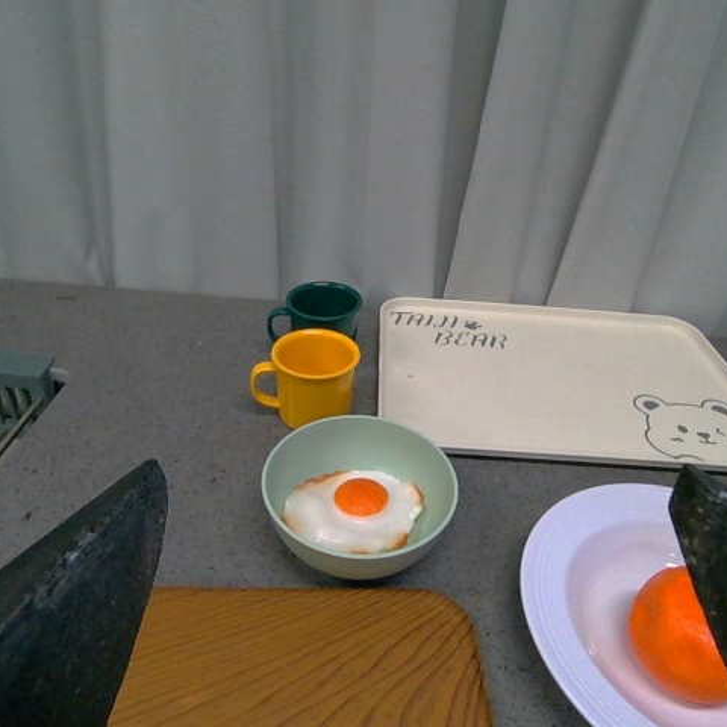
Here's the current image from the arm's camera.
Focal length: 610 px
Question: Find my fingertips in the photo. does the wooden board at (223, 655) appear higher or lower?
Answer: In the photo, the wooden board at (223, 655) appears lower than the fingertips.

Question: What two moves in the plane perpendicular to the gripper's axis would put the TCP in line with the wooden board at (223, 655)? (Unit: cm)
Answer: Shift 8.7 cm left and 24.5 cm down.

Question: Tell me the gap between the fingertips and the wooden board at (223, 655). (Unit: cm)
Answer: Roughly 29.5 cm.

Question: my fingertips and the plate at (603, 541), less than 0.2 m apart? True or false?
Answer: false

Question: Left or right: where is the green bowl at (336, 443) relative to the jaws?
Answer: I'd say left.

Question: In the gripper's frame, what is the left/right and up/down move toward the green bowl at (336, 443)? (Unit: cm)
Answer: The gripper should go 2.6 cm left and 21.2 cm down.

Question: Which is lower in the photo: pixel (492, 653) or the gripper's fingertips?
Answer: Pixel (492, 653) is lower in the photo.

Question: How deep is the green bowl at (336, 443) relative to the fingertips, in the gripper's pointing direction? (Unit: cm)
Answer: 29.7 cm or so.

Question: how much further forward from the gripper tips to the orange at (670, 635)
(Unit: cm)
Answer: It's 13.9 cm.

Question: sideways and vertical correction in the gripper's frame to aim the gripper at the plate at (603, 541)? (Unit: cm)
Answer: The in-plane displacement from the gripper axis to the plate at (603, 541) amounts to 16.3 cm right and 24.9 cm down.

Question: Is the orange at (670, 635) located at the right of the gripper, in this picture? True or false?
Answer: true

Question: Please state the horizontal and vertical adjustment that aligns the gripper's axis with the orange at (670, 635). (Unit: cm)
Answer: The sideways and vertical offset from the gripper's axis to the orange at (670, 635) is 16.6 cm right and 23.0 cm down.

